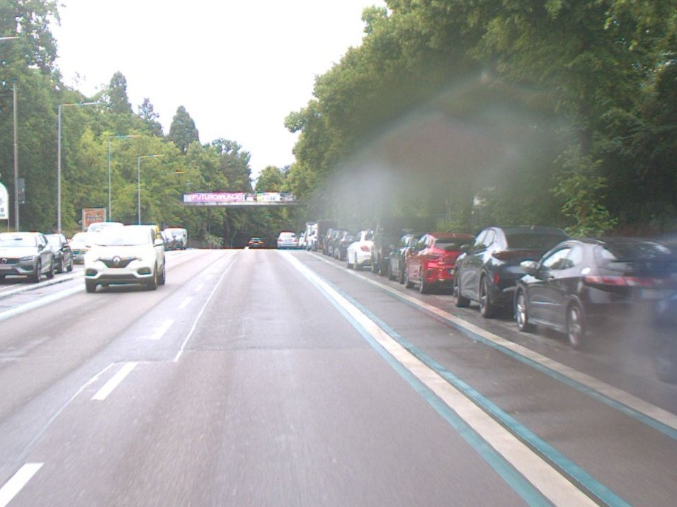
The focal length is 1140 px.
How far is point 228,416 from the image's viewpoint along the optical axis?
9591 millimetres

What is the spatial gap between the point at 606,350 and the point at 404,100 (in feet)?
86.0

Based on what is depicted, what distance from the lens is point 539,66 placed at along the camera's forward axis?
27.2 meters

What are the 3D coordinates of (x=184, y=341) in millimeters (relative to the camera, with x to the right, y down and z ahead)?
(-2150, 1178, 15949)

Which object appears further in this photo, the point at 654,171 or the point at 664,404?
the point at 654,171

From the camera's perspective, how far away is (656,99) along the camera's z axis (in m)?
35.6

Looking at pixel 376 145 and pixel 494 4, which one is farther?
pixel 376 145

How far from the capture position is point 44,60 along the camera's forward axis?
78420mm

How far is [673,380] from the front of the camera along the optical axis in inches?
469

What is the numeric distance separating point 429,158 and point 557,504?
43497mm

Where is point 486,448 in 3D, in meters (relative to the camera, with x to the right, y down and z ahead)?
(1.04, 1.31, 8.11)

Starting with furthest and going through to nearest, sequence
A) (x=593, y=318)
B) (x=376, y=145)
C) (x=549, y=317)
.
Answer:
(x=376, y=145) → (x=549, y=317) → (x=593, y=318)

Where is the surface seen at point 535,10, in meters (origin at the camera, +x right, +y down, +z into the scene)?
(4.53, -5.32, 26.28)

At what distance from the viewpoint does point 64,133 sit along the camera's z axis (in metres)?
76.5

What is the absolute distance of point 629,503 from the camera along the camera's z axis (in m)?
6.64

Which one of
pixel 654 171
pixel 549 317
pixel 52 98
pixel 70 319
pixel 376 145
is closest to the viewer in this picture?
pixel 549 317

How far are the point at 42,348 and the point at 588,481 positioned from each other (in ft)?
32.0

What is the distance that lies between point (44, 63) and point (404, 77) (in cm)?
4585

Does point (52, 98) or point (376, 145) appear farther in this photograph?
point (52, 98)

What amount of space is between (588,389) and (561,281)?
4.95 meters

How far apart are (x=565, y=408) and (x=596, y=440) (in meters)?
1.52

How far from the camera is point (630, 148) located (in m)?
38.0

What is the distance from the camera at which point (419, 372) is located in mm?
12422
